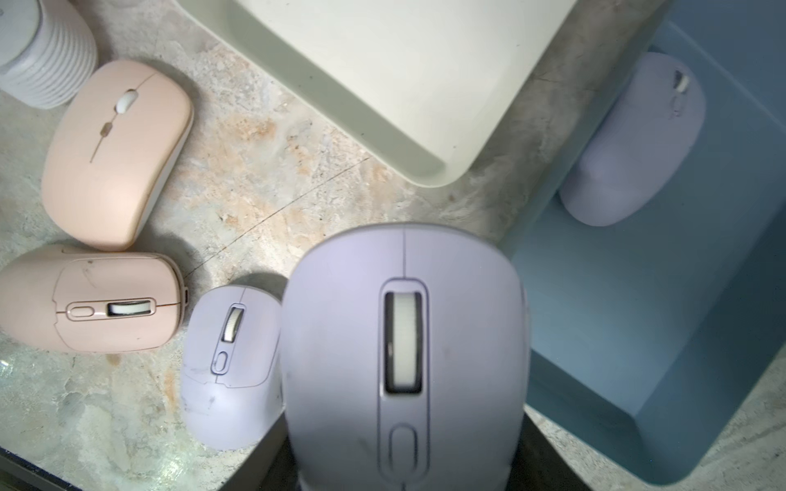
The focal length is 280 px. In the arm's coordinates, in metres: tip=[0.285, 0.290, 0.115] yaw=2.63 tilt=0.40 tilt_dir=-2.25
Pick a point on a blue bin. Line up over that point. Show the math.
Blue bin: pixel (638, 318)
Spot straight below the gripper: (389, 306)
Error right in the picture ≈ 0.196 m
Error up in the picture ≈ -0.012 m
Picture right, in the arm's axes = (cos(yaw), sin(yaw)) = (cos(2.63), sin(2.63)) = (-0.872, 0.490)
Picture up, in the arm's axes = (-sin(yaw), cos(yaw)) = (-0.490, -0.872)
Move = error right × picture right + error up × picture up = 0.196 × (-0.872, 0.490) + (-0.012) × (-0.490, -0.872) = (-0.165, 0.107) m
New position = tip + move = (0.285, 0.290) + (-0.165, 0.107) = (0.120, 0.397) m
Length of the move = √((-0.165)² + 0.107²) = 0.197 m
Lined up before moving (within 0.02 m)? 0.197 ≥ 0.02, so no
